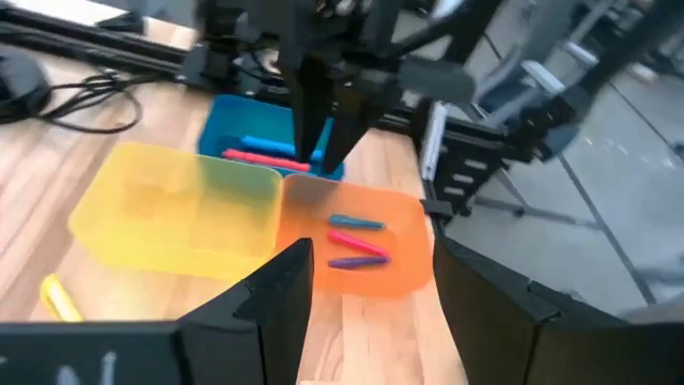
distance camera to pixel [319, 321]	38.8 cm.
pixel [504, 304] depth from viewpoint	6.8 cm.
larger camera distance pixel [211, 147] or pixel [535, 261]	Pixel [535, 261].
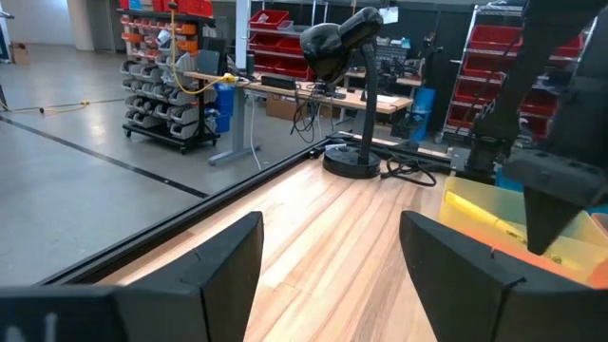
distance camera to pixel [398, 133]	209.8 cm.
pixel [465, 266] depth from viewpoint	7.0 cm.
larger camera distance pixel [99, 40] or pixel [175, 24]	Pixel [99, 40].
